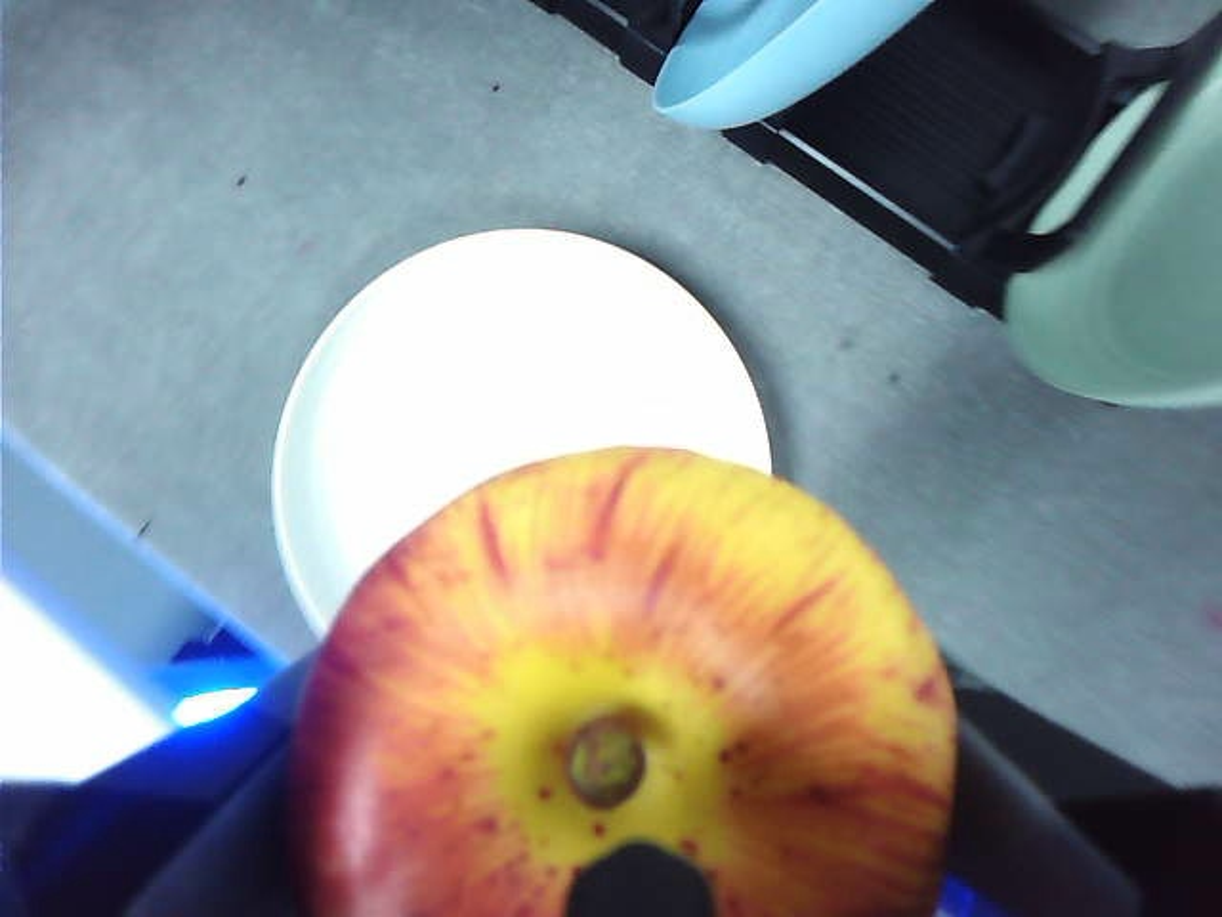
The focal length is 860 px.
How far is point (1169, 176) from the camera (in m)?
0.32
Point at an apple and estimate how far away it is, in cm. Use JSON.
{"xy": [629, 698], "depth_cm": 8.1}
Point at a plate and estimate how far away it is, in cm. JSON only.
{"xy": [506, 409], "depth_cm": 37.3}
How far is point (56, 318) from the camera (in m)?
0.39
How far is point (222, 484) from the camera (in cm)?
38.2
